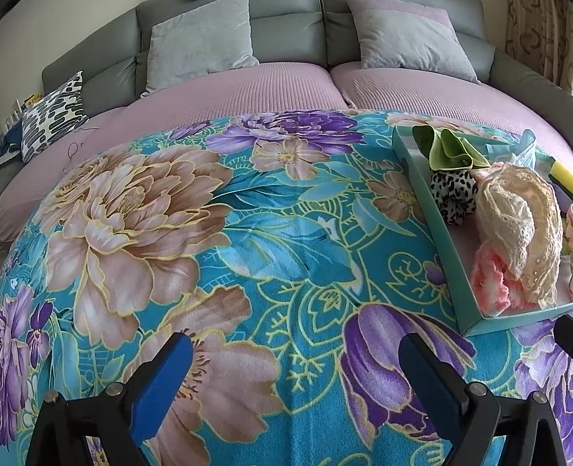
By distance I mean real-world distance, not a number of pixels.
spatial distance point [362, 112] to point [388, 334]:
13.1 in.
closest between the floral blanket near [253, 235] and point [388, 334]:
Point [388, 334].
distance from camera to point [338, 82]:
24.8 in.
est. distance the floral blanket near [253, 235] to the leopard-print scrunchie near [453, 193]:
6.3 in.
sensor-to-point [326, 282] distance:
6.7 in.
the leopard-print scrunchie near [453, 193] z distance from camera:
6.3 in.
point [403, 256] depth from viewpoint:
6.9 in.
